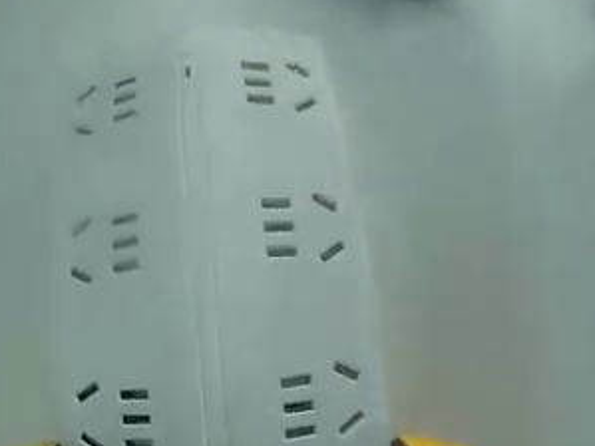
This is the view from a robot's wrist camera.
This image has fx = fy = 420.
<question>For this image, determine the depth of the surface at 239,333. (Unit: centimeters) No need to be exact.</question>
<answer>~9 cm</answer>
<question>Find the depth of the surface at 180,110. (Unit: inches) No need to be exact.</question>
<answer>~4 in</answer>
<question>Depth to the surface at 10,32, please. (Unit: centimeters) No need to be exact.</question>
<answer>~15 cm</answer>
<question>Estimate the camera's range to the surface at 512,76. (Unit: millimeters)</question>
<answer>~183 mm</answer>
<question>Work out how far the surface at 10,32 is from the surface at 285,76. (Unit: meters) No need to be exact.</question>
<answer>~0.13 m</answer>
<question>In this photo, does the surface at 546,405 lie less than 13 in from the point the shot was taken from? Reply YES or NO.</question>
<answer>YES</answer>
